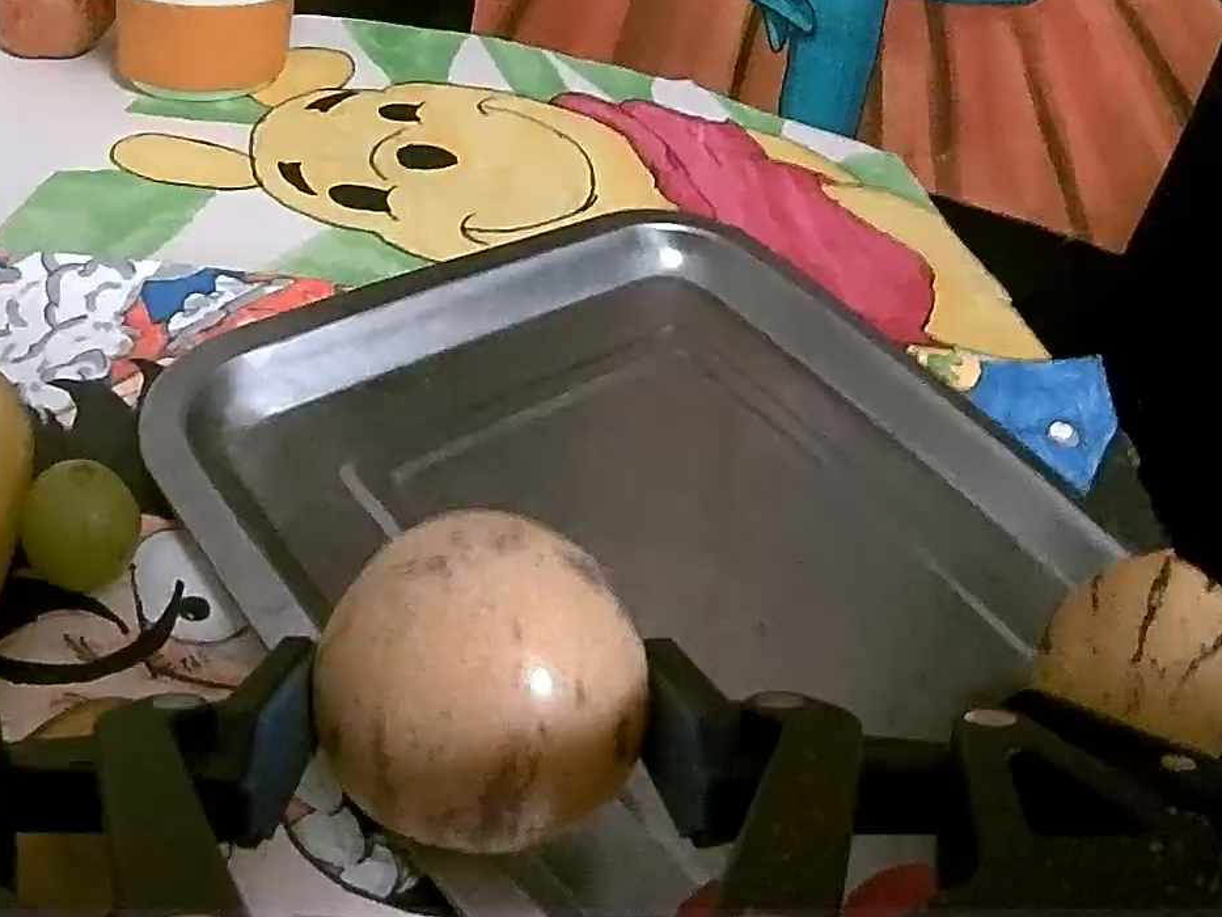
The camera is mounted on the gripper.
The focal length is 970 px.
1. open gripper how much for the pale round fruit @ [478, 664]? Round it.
~5 cm
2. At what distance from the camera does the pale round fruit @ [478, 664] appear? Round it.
~12 cm
